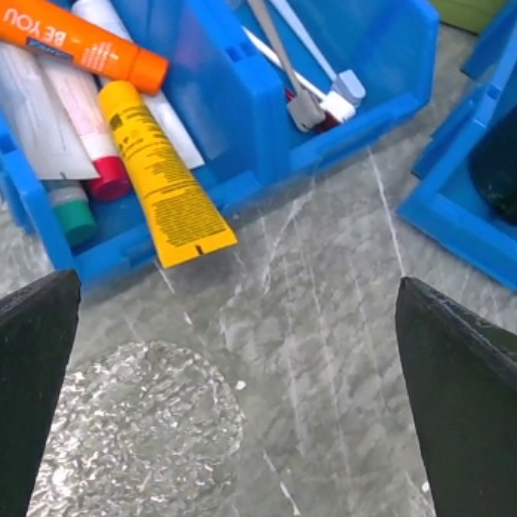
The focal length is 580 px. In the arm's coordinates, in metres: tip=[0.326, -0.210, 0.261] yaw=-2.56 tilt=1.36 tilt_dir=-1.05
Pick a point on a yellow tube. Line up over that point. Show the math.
Yellow tube: at (190, 230)
Where the gripper would land: (153, 418)
Gap right in the image ≈ 0.006 m
Gap up in the image ≈ 0.095 m
Image right, in the arm's axes = (cos(yaw), sin(yaw)) = (cos(-2.56), sin(-2.56)) = (-0.836, -0.549)
Image up, in the arm's axes = (-sin(yaw), cos(yaw)) = (0.549, -0.836)
Move = gap right × image right + gap up × image up = 0.006 × (-0.836, -0.549) + 0.095 × (0.549, -0.836) = (0.047, -0.083) m
Goal = tip + move = (0.326, -0.210) + (0.047, -0.083) = (0.373, -0.293) m
Length of the move = √(0.047² + (-0.083)²) = 0.095 m
Lined up to begin with (within 0.02 m)? 0.095 ≥ 0.02, so no
